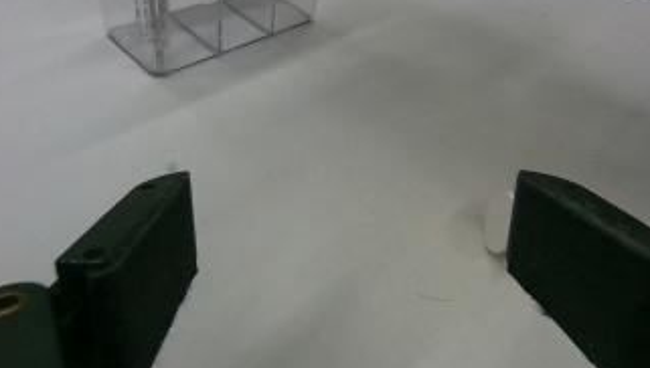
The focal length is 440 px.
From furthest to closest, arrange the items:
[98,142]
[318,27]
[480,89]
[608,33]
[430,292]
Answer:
[608,33], [318,27], [480,89], [98,142], [430,292]

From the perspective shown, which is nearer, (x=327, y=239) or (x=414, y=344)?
(x=414, y=344)

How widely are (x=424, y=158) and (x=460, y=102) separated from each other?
64 millimetres

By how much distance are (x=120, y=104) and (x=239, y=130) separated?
0.063 m

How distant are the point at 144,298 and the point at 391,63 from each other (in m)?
0.248

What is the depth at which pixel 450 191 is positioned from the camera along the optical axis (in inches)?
8.54

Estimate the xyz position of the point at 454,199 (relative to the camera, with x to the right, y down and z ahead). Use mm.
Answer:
(62, 7, 214)

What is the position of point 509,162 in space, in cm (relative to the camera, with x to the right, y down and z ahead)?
(10.0, -1.2, 23.9)

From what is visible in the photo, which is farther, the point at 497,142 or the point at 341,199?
the point at 497,142

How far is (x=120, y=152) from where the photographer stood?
19.9cm

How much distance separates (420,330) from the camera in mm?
165

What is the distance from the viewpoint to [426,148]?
0.236 metres

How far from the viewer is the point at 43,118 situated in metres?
0.205

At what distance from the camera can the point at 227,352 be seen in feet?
0.488

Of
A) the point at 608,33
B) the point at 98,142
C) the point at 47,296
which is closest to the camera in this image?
the point at 47,296

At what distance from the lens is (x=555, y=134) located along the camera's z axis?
0.263 m

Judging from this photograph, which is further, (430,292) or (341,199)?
(341,199)

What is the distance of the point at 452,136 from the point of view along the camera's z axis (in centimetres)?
24.7

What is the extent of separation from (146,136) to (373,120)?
11.9cm

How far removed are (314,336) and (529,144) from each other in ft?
0.566

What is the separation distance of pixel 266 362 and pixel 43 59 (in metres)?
0.204

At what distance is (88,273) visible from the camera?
0.204ft

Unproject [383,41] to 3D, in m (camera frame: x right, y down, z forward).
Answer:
(0.041, -0.101, 0.306)
